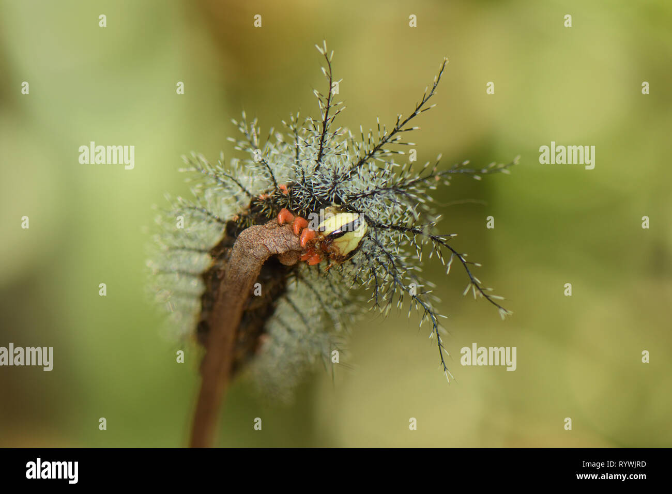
The camera is separated from the brown stem seen at (x=231, y=314) by 4.9 cm.
